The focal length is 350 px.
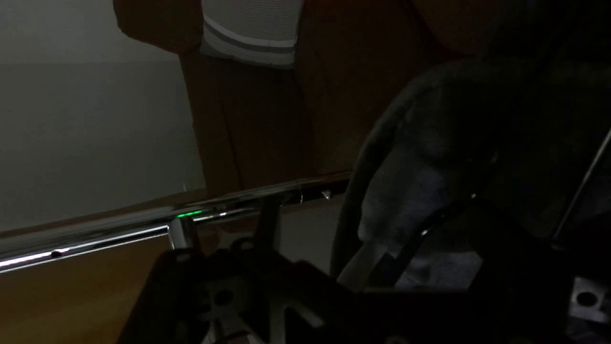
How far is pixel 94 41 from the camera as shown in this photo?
1385mm

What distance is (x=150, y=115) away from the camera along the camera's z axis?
4.791 feet

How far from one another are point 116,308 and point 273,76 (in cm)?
82.3

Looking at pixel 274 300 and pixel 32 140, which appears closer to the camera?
pixel 274 300

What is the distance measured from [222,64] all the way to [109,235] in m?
0.91

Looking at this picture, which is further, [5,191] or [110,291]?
[5,191]

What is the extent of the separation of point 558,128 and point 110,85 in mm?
1640

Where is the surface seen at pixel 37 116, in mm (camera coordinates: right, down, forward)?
(-1013, -216, 1314)

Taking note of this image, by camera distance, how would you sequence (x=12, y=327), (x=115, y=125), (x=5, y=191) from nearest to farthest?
(x=12, y=327) → (x=5, y=191) → (x=115, y=125)

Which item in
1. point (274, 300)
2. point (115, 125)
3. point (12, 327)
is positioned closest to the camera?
point (274, 300)

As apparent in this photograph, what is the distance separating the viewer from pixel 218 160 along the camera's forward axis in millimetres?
1078

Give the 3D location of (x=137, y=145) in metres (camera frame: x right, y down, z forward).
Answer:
(-0.682, -0.115, 1.397)

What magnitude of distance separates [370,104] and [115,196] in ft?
3.44

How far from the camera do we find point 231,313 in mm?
118

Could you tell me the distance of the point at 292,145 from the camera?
1.12 metres

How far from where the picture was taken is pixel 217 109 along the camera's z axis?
1.09 meters

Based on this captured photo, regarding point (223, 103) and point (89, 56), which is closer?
point (223, 103)

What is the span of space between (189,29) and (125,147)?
592 millimetres

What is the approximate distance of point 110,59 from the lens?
4.860ft

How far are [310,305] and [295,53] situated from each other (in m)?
1.03

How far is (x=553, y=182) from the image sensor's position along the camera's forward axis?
0.16m

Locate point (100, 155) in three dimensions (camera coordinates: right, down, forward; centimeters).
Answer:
(-79.0, -7.2, 133.7)

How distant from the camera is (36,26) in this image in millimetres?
1259
